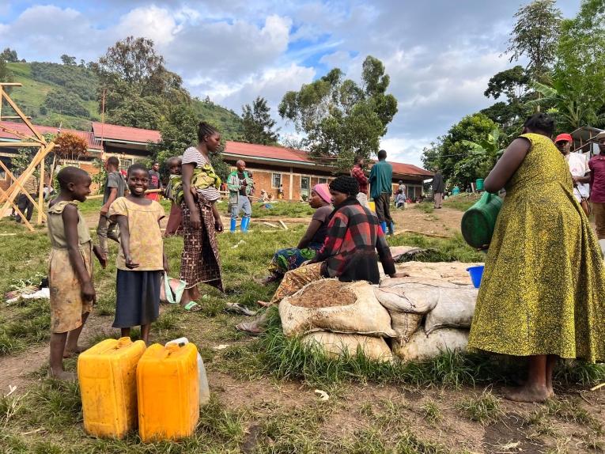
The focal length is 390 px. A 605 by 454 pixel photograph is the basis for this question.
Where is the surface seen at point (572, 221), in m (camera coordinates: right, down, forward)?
(1.64, -0.03, 2.37)

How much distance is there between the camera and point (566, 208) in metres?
2.37

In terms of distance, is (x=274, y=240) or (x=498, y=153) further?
(x=498, y=153)

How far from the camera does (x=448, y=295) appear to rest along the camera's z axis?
3.04 m

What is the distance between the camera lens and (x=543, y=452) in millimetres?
1944

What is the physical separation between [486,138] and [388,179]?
17763 mm

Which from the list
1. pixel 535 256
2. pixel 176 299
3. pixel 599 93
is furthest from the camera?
pixel 599 93

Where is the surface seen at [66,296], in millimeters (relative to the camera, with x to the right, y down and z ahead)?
(-1578, 462, 2607)

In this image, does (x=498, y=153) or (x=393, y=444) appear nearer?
(x=393, y=444)

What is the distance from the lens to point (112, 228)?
3996 mm

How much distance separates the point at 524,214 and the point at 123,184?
722 centimetres

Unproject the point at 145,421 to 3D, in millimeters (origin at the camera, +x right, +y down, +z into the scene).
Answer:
(-767, 955, 1915)

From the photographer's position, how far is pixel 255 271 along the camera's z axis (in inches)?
231

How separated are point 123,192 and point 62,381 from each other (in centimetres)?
583

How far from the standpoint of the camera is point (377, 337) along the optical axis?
288 cm

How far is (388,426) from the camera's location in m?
2.13

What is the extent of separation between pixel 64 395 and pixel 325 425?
1.56 meters

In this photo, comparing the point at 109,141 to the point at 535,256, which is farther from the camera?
the point at 109,141

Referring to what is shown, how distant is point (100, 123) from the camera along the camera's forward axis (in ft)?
83.1

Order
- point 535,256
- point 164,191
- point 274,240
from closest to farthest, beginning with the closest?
point 535,256, point 274,240, point 164,191

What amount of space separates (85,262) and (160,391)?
133 centimetres

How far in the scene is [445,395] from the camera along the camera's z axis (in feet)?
8.21

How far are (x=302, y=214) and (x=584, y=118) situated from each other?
13.2 metres
